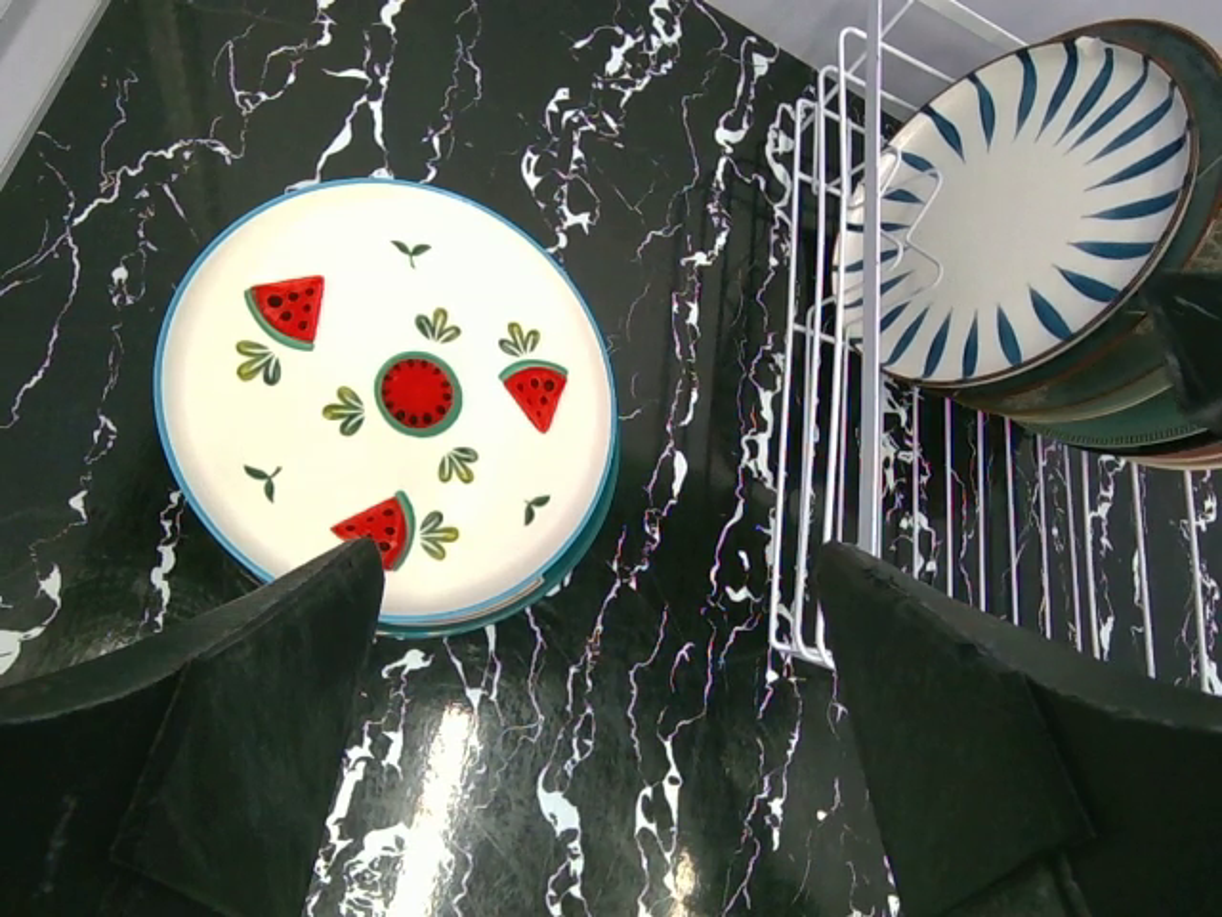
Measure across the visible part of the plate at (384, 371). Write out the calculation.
Real size ≈ 20.7 cm
Opposite edges: (167, 315), (612, 482)
Apparent size = √((612 − 167)² + (482 − 315)²) = 475 px
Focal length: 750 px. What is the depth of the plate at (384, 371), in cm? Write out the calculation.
Depth = focal length × real size / apparent size = 750 × 20.7 / 475 = 32.7 cm
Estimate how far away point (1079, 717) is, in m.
0.069
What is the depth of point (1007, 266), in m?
0.402
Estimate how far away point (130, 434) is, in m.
0.320
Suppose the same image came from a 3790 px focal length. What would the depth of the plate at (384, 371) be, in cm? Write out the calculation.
Depth = focal length × real size / apparent size = 3790 × 20.7 / 475 = 165.2 cm
